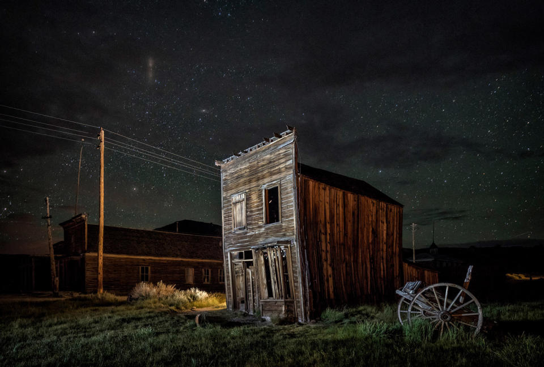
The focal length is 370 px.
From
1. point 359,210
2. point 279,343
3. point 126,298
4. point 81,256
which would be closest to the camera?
point 279,343

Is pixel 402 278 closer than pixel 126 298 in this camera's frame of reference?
Yes

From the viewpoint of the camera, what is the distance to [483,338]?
841 cm

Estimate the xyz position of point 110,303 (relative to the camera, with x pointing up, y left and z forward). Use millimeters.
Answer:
(-6509, 8714, 19953)

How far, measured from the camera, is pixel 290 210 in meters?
14.6

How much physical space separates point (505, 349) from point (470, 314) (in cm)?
143

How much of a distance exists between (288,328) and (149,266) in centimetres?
1970

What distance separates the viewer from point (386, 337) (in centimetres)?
909

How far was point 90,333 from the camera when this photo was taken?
11727 mm

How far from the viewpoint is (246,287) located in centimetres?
1664

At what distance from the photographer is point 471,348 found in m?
7.84

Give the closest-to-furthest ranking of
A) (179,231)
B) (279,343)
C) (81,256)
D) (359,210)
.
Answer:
(279,343) < (359,210) < (81,256) < (179,231)

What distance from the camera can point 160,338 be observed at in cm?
1023

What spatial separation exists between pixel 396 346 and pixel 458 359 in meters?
1.42

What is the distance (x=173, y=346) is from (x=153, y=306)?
9.83 m

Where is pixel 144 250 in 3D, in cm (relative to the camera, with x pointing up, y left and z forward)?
(-529, 1007, 2908)

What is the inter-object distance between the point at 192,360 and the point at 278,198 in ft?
27.3

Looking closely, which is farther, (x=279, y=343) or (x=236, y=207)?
(x=236, y=207)

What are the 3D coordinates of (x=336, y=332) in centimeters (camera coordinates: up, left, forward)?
(-425, -184, 1055)

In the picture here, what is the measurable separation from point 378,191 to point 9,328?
18.1 m

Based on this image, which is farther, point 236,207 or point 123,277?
point 123,277

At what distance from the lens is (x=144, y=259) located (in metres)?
28.7

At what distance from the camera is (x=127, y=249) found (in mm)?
28172
